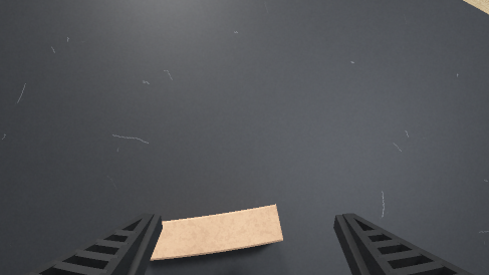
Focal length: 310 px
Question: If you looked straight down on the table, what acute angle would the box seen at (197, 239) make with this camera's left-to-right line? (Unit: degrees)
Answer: 10

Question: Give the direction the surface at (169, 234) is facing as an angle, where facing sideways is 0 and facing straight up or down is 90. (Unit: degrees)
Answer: 90

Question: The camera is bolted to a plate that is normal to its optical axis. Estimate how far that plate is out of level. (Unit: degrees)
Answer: 21

